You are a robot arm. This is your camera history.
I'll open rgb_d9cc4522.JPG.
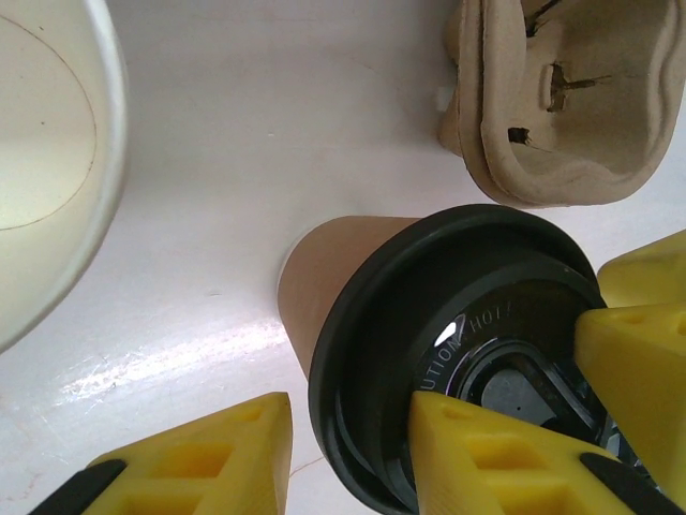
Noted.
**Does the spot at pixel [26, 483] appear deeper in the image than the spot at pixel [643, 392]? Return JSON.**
{"value": true}

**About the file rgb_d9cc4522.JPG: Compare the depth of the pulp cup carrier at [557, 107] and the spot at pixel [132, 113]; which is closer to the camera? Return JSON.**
{"value": "spot at pixel [132, 113]"}

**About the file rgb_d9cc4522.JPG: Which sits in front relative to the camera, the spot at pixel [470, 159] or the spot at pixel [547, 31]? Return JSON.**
{"value": "spot at pixel [470, 159]"}

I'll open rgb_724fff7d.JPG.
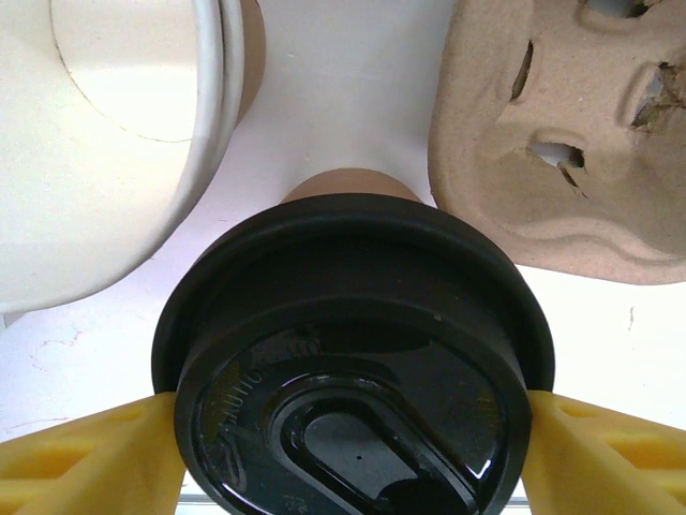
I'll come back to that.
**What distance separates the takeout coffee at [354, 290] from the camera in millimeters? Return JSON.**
{"value_mm": 69}

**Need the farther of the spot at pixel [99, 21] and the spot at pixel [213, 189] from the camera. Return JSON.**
{"value": "spot at pixel [213, 189]"}

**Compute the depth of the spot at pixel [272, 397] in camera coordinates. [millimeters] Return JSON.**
{"value_mm": 77}

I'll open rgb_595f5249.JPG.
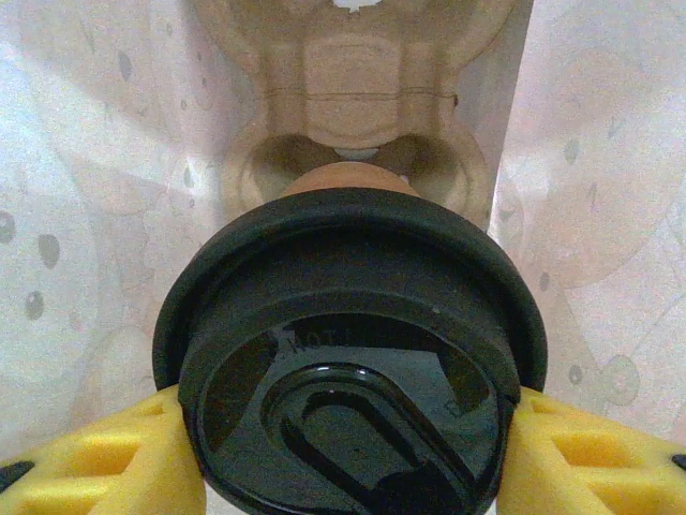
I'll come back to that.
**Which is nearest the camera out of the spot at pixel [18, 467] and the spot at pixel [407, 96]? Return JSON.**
{"value": "spot at pixel [18, 467]"}

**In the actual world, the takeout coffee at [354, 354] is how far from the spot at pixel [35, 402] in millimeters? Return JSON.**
{"value_mm": 66}

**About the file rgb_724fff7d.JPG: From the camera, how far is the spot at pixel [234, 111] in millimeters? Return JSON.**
{"value_mm": 68}

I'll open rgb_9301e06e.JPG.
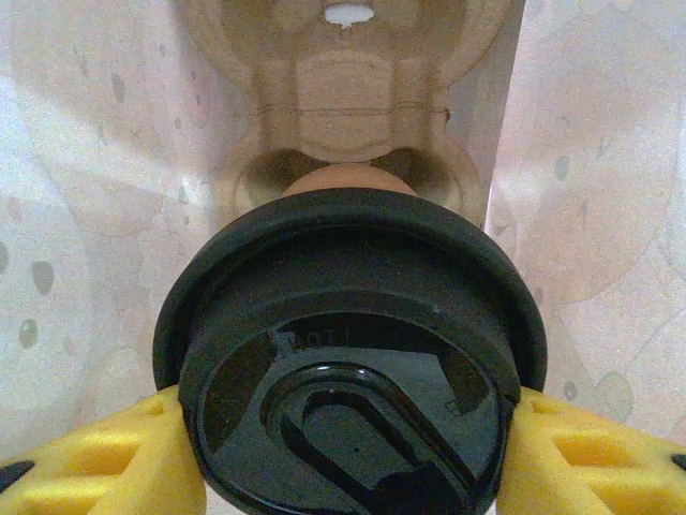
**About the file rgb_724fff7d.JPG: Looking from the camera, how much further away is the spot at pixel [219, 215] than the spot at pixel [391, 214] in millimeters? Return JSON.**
{"value_mm": 97}

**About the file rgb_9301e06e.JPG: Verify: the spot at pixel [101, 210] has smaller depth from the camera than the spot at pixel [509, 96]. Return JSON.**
{"value": true}

